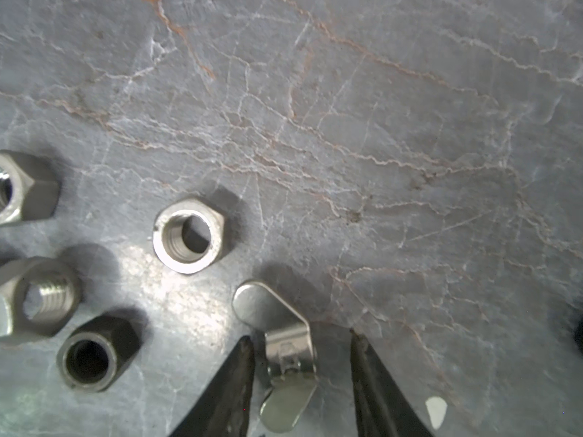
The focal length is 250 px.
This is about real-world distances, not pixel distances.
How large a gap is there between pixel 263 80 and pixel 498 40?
95 millimetres

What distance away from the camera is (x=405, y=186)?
0.097 metres

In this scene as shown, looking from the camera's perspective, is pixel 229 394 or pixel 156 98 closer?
pixel 229 394

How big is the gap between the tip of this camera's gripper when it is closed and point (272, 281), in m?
0.026

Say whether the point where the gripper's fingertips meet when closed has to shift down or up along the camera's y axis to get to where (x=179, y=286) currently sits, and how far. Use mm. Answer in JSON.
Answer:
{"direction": "up", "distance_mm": 22}

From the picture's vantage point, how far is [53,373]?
0.103m

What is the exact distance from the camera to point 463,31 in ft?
0.306

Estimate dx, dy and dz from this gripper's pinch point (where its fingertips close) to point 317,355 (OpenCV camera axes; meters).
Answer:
(0.008, 0.004, 0.004)

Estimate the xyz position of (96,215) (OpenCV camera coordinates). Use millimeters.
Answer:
(-75, -1, 99)

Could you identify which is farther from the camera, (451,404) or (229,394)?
(451,404)

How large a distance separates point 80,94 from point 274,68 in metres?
0.075

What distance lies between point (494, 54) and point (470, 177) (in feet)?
0.155

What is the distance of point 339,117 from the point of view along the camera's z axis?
0.314ft

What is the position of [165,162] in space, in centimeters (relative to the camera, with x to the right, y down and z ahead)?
(-4.9, -2.1, 9.8)

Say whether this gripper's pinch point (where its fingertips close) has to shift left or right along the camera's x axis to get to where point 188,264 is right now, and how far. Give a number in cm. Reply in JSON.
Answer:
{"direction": "left", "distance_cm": 3.8}

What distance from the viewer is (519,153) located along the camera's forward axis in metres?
0.095

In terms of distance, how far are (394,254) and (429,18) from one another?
0.291 feet

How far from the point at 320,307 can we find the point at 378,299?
23 mm

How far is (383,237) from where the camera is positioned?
0.098m

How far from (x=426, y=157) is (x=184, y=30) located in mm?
105

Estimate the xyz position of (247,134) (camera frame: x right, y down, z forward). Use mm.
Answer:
(-17, -31, 97)

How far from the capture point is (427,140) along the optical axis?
9.6 cm

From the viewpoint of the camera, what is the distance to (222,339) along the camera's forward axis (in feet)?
0.330

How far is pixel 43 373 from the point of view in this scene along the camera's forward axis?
0.103 metres
